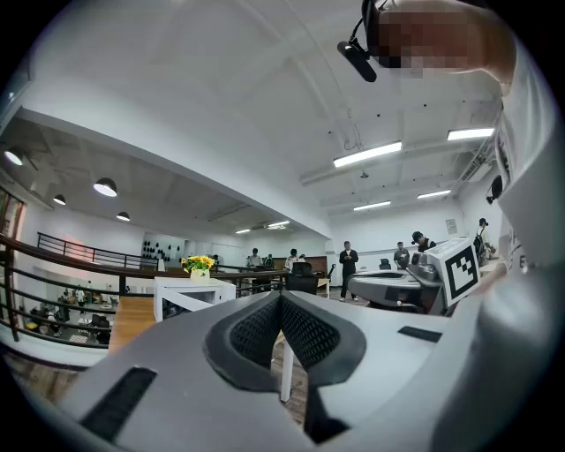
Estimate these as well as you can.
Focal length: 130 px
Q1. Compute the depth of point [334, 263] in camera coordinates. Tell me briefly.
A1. The range from the camera to point [334, 263] is 5.17 m.

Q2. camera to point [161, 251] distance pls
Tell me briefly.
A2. Relative to the camera, point [161, 251] sits at a depth of 4.87 m.

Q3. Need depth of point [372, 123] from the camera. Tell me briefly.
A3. The range from the camera to point [372, 123] is 1.85 m.

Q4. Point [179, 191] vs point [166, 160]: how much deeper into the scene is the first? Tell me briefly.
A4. The extra depth of point [179, 191] over point [166, 160] is 2.38 m.

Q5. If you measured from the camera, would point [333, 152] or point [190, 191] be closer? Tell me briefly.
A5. Checking point [333, 152] against point [190, 191], the one with less depth is point [333, 152].

